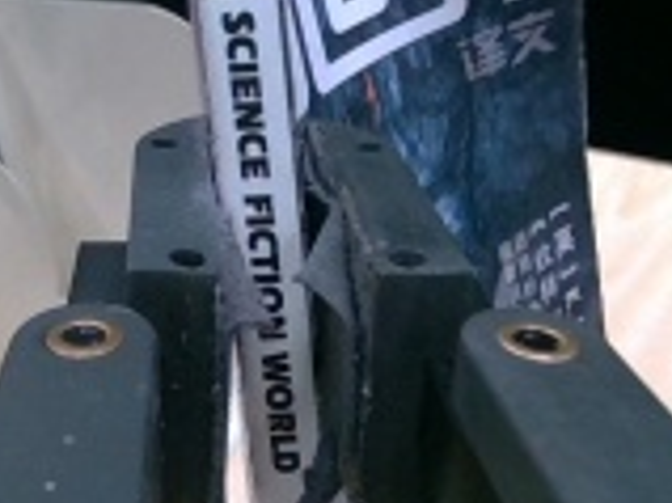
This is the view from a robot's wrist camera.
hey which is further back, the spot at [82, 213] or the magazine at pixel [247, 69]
the spot at [82, 213]
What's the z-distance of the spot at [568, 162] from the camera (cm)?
about 24 centimeters
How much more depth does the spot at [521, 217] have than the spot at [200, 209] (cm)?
about 15 centimeters
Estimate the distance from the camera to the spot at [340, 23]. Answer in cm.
about 18 centimeters
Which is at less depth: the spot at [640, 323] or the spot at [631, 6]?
the spot at [640, 323]
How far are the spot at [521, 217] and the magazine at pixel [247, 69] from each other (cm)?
about 16 centimeters
